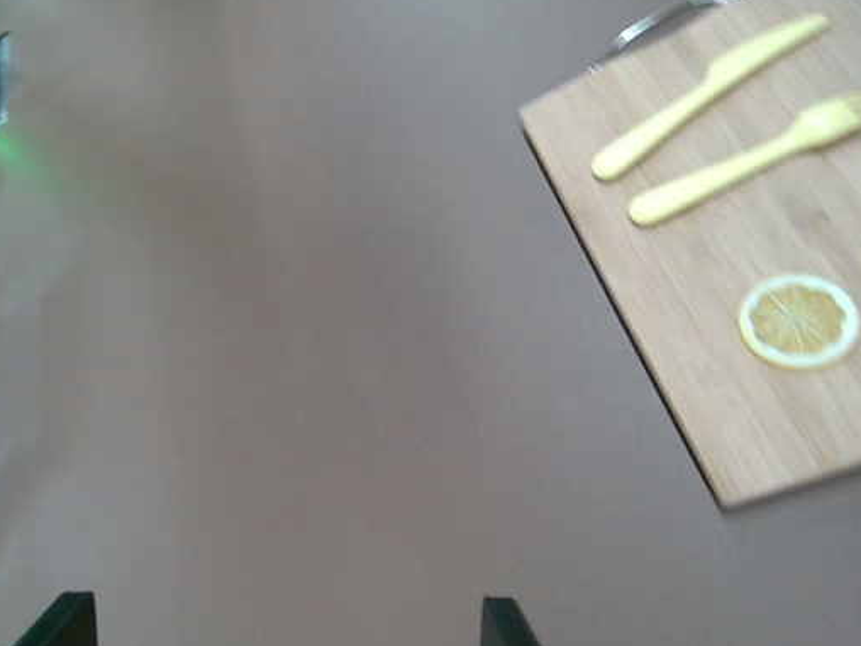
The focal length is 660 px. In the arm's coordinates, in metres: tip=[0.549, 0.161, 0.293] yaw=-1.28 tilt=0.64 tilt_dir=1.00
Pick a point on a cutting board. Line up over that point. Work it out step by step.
Cutting board: pixel (768, 429)
Going straight down, the gripper lands at: (523, 610)
Gap right in the image ≈ 0.153 m
Gap up in the image ≈ 0.095 m
Image right, in the arm's axes = (cos(yaw), sin(yaw)) = (cos(-1.28), sin(-1.28)) = (0.287, -0.958)
Image up, in the arm's axes = (-sin(yaw), cos(yaw)) = (0.958, 0.287)
Move = gap right × image right + gap up × image up = 0.153 × (0.287, -0.958) + 0.095 × (0.958, 0.287) = (0.135, -0.119) m
Target = tip + move = (0.549, 0.161) + (0.135, -0.119) = (0.684, 0.042) m
Distance to move = √(0.135² + (-0.119)²) = 0.180 m
Lined up already (within 0.02 m)? 0.180 ≥ 0.02, so no
